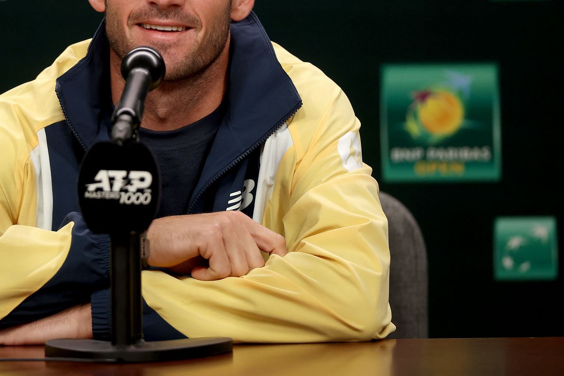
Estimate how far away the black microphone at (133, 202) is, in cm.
574.4
